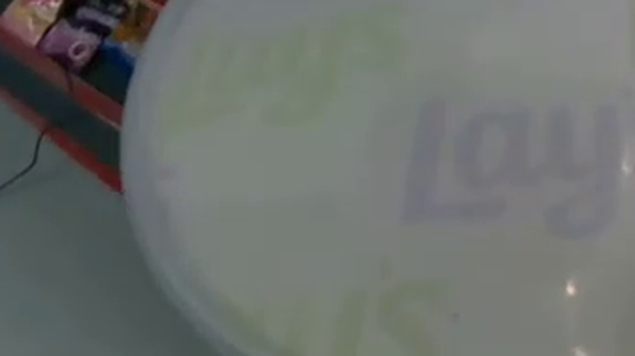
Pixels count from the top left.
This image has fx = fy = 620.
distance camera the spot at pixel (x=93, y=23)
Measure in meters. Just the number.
1.013
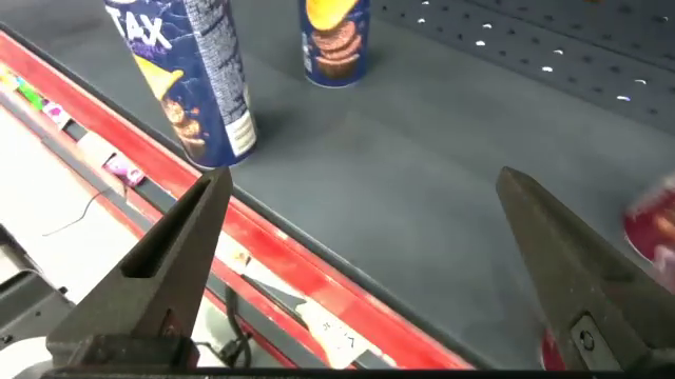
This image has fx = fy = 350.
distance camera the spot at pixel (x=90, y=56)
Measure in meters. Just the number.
0.373
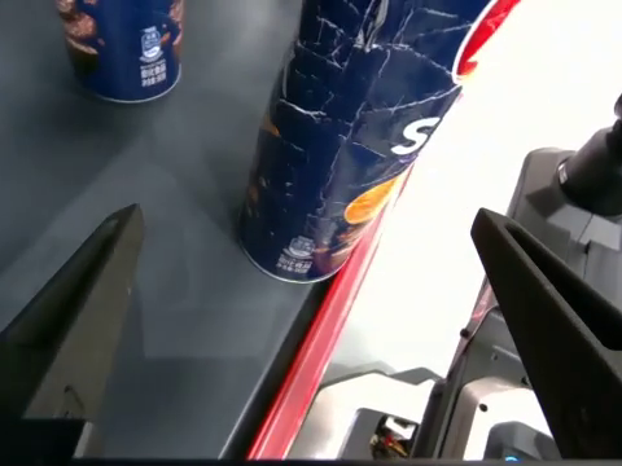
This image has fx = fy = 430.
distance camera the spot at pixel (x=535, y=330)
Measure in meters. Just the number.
0.104
